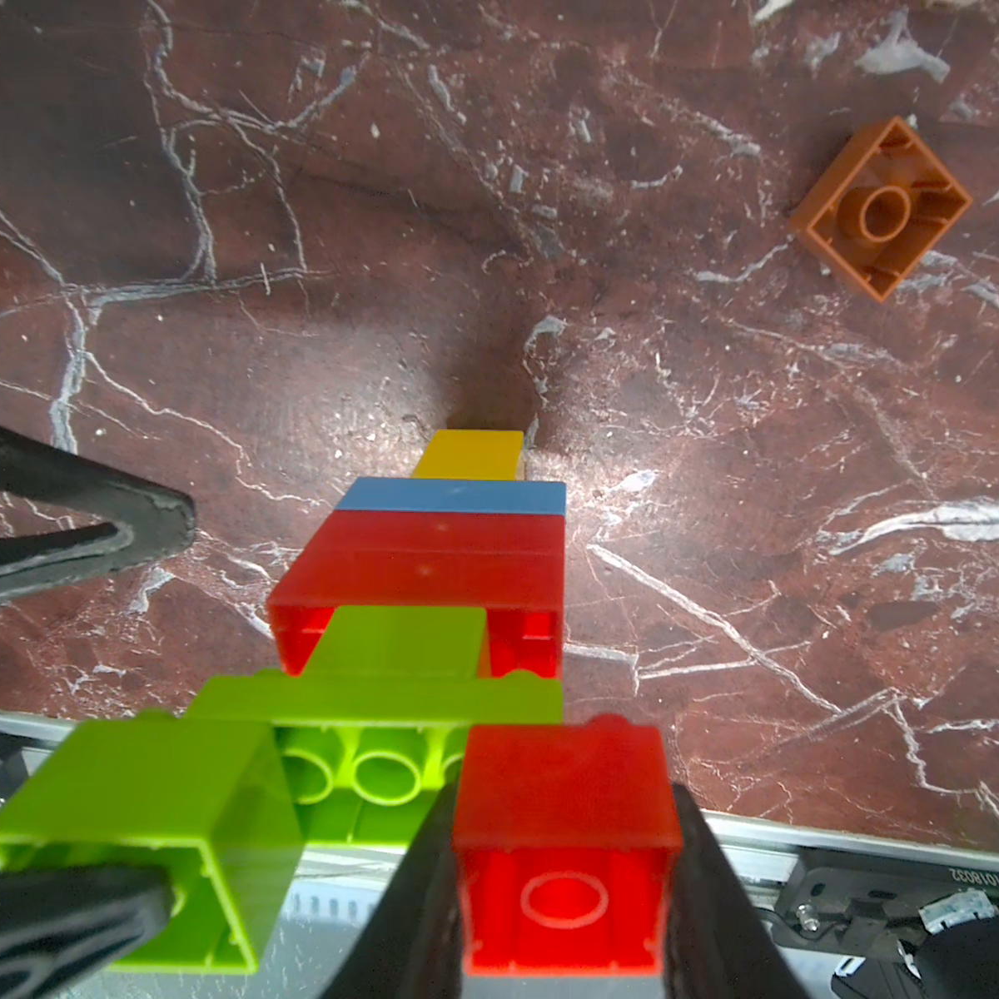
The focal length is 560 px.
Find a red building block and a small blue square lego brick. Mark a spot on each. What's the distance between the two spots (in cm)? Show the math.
Red building block: at (565, 827), depth ≈ 7.8 cm
Small blue square lego brick: at (376, 494), depth ≈ 15.7 cm
Offset in the image plane ≈ 6.7 cm
Depth offset = 15.7 - 7.8 = 7.9 cm
Straight-line distance = √(offset in the image plane² + depth offset²) = √(6.7² + 7.9²) = 10.4 cm
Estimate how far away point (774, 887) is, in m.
0.318
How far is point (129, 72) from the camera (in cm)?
16.5
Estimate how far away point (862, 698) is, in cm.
26.0
